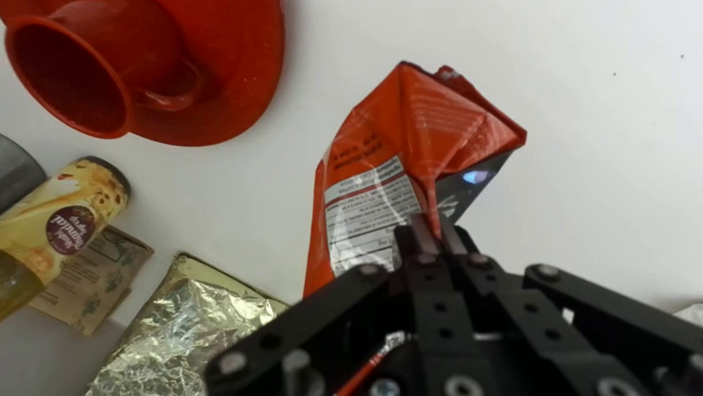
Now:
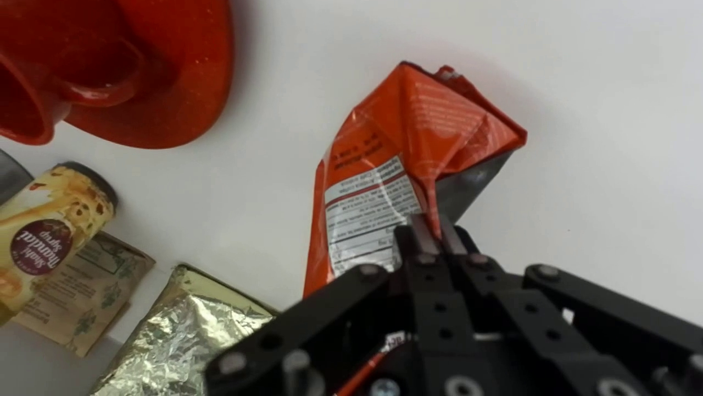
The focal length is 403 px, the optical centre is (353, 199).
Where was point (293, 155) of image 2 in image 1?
[307, 156]
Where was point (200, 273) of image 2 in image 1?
[199, 260]
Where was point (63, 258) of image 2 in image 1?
[86, 242]
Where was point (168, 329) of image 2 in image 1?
[172, 309]
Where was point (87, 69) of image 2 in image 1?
[159, 81]
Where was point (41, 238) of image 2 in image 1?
[71, 222]
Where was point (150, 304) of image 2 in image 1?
[153, 288]
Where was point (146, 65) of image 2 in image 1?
[200, 79]
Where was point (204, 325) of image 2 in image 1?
[204, 307]
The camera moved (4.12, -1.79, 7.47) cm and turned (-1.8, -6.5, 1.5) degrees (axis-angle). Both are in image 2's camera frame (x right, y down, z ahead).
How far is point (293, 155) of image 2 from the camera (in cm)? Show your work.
Same point in image 1: (307, 156)
Lens distortion: small
Corrected for the turn = (307, 156) rotated by (1.8, 6.5, -1.5) degrees = (352, 144)
Shift in x = 352 - 293 = 59 px
Pixels from centre = 352 - 353 = -1 px
Depth = (focal length · move right - pixels from centre · move ahead) / shift = (403 · 4.12 - (-1) · 7.47) / 59 = (1660.36 - (-7.47)) / 59 = 1667.83 / 59 = 28.3 cm
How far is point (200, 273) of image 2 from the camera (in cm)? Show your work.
Same point in image 1: (199, 260)
Lens distortion: small
Corrected for the turn = (199, 260) rotated by (1.8, 6.5, -1.5) degrees = (251, 248)
Shift in x = 251 - 200 = 51 px
Pixels from centre = 251 - 353 = -102 px
Depth = (focal length · move right - pixels from centre · move ahead) / shift = (403 · 4.12 - (-102) · 7.47) / 51 = (1660.36 - (-761.94)) / 51 = 2422.3 / 51 = 47.5 cm
